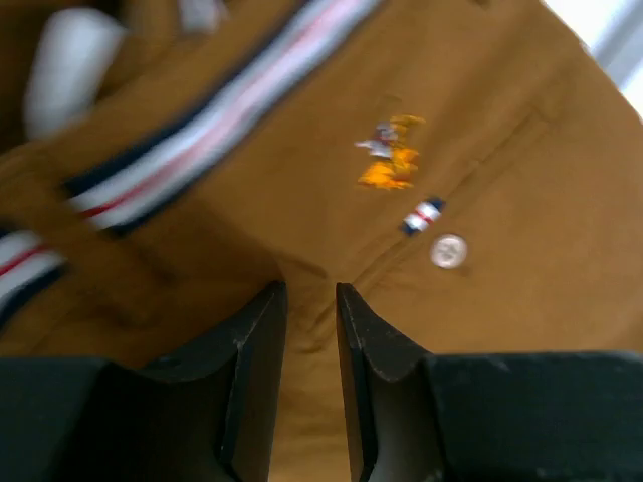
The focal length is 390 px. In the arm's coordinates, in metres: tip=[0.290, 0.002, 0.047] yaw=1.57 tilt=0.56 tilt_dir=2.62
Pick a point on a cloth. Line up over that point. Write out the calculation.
Cloth: pixel (204, 186)
Where the gripper would land: (308, 289)
Offset right in the image ~ -0.033 m
Offset up in the image ~ 0.043 m
Image right, in the arm's axes = (cos(yaw), sin(yaw)) = (cos(1.57), sin(1.57)) = (0.001, 1.000)
Image up, in the arm's axes = (-sin(yaw), cos(yaw)) = (-1.000, 0.001)
Move = offset right * image right + offset up * image up = -0.033 * (0.001, 1.000) + 0.043 * (-1.000, 0.001) = (-0.043, -0.033) m
Target = tip + move = (0.290, 0.002) + (-0.043, -0.033) = (0.247, -0.031) m
Length of the move = sqrt((-0.043)**2 + (-0.033)**2) = 0.054 m
Lined up to begin with (within 0.02 m)? 0.054 >= 0.02, so no
